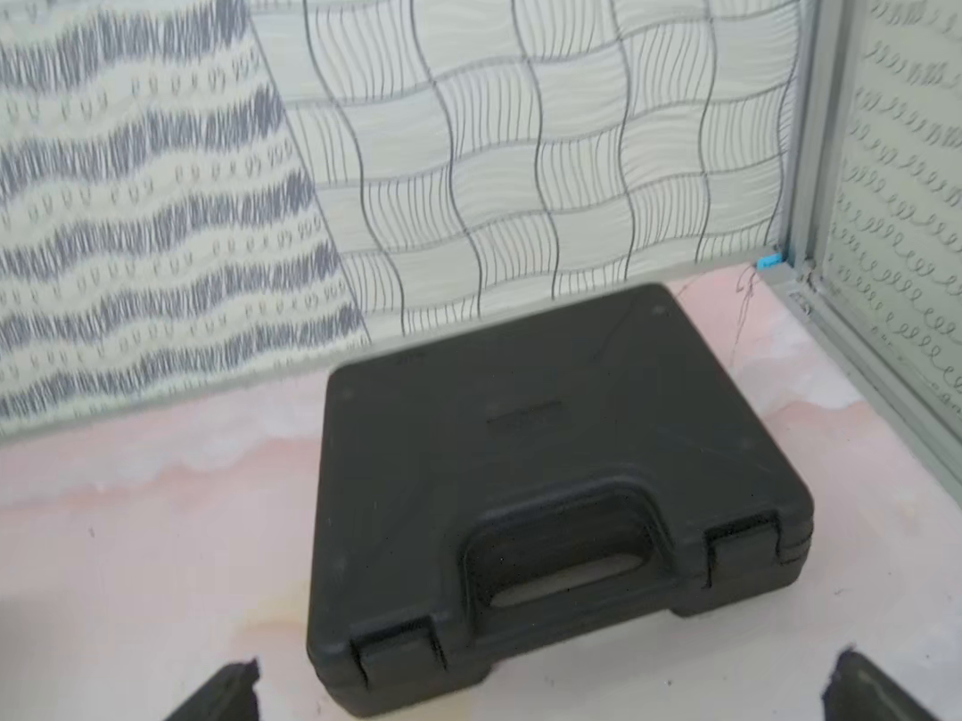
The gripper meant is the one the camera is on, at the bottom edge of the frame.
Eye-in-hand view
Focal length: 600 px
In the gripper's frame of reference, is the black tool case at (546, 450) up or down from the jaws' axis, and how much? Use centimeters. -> 9.3 cm down.
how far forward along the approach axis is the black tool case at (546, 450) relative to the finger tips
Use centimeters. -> Roughly 19.2 cm.
